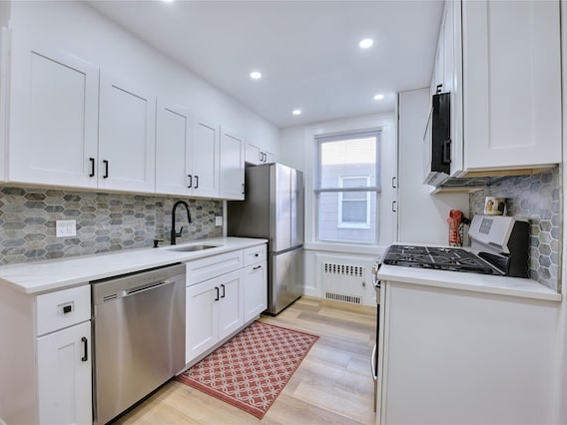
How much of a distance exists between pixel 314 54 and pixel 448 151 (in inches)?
56.1

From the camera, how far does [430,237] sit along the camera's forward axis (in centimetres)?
291

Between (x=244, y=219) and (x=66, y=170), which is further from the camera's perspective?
(x=244, y=219)

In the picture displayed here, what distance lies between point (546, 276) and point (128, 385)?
224 cm

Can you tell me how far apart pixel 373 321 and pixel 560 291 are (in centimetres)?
215

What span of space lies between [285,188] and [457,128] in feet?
7.02

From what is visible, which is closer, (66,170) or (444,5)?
(66,170)

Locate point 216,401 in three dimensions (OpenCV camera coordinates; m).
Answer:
(-0.45, 1.26, 1.70)

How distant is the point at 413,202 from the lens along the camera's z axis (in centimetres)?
300

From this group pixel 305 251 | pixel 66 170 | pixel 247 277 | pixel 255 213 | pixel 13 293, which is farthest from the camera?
pixel 305 251

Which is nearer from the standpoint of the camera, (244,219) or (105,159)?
(105,159)

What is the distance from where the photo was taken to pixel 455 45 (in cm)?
136

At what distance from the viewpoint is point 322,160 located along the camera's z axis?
3980 millimetres

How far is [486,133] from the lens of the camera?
4.08 feet

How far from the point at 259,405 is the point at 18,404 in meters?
1.28

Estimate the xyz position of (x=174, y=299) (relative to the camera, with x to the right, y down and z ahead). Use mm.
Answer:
(-774, 614, 1774)

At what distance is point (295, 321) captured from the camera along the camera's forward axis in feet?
9.79

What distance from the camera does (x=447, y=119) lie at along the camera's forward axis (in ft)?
5.16

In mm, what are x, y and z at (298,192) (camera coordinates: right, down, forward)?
(208, -294, 3743)

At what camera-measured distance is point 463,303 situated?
1.30 m

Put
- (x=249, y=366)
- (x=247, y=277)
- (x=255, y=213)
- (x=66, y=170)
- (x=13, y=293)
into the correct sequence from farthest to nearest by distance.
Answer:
(x=255, y=213) → (x=247, y=277) → (x=249, y=366) → (x=66, y=170) → (x=13, y=293)

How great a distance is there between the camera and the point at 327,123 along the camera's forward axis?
12.7 feet

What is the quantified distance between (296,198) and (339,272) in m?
1.21
